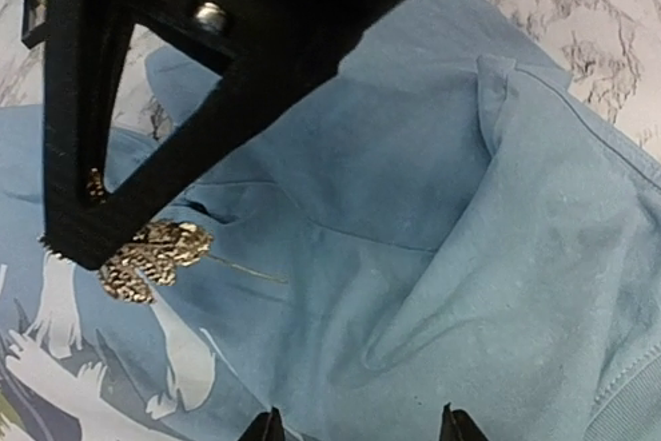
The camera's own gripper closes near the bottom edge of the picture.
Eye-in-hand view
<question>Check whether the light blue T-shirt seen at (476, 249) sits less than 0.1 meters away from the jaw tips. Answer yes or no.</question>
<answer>yes</answer>
